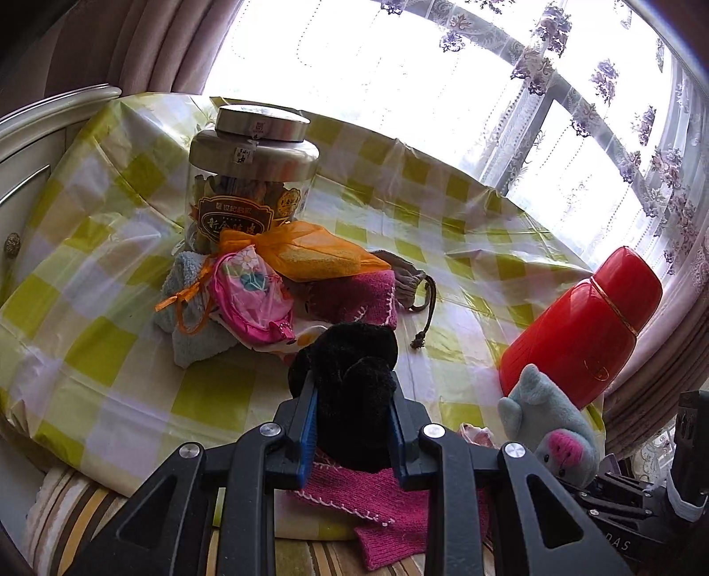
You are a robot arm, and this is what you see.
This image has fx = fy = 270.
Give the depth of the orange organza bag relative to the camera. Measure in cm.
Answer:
about 22.0 cm
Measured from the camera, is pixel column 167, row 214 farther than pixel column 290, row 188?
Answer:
yes
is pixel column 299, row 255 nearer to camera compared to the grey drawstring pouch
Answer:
yes
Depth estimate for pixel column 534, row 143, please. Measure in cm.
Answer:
about 53.3 cm
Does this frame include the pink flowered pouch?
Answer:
yes
